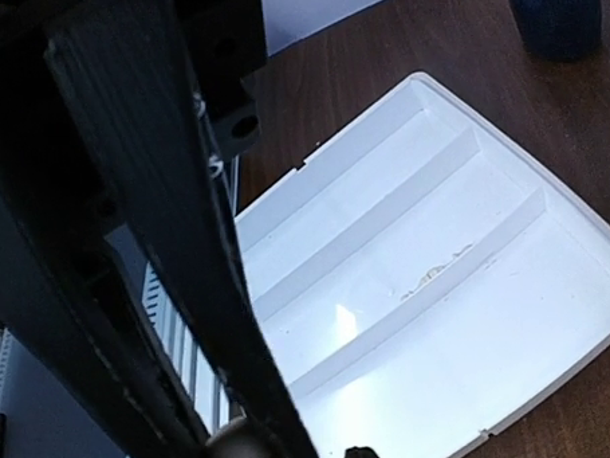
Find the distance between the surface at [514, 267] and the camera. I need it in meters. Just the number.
0.297

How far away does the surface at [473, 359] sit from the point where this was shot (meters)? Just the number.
0.283

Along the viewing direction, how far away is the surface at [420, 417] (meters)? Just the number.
0.281

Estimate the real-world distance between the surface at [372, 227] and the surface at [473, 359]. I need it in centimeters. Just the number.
13.2

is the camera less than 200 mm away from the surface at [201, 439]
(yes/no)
Yes.

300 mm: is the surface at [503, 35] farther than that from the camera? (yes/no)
Yes.

